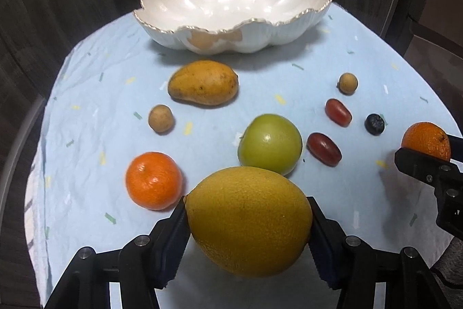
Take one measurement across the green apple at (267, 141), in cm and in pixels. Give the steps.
Physical size ≈ 4.4 cm
Opposite edges: (242, 135), (302, 150)
Size in pixels = √((302 − 242)² + (150 − 135)²) = 62 px
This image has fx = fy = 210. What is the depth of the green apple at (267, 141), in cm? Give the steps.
Depth = focal length × physical size ÷ size in pixels = 210 × 4.4 ÷ 62 = 14.9 cm
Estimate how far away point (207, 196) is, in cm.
8.7
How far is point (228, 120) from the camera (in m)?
0.199
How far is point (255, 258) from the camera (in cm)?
7.7
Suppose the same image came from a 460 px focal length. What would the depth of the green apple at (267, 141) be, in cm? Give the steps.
Depth = focal length × physical size ÷ size in pixels = 460 × 4.4 ÷ 62 = 32.6 cm
